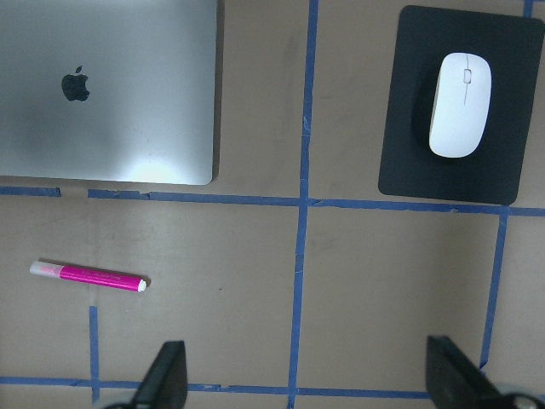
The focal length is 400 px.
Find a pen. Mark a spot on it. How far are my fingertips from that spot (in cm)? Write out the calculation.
Where the fingertips would meet: pixel (303, 347), depth ~ 16.0 cm
Pen: pixel (88, 275), depth ~ 46.7 cm
Forward = object depth - fingertip depth = 46.7 - 16.0 = 30.7 cm
Right of the fingertips ~ -23.1 cm
Down from the fingertips ~ 2.6 cm
Total distance = sqrt(forward**2 + right**2 + down**2) = sqrt(30.7**2 + (-23.1)**2 + 2.6**2) = 38.5 cm
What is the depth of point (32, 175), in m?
0.447
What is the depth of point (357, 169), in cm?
45.6
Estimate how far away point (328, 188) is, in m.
0.459
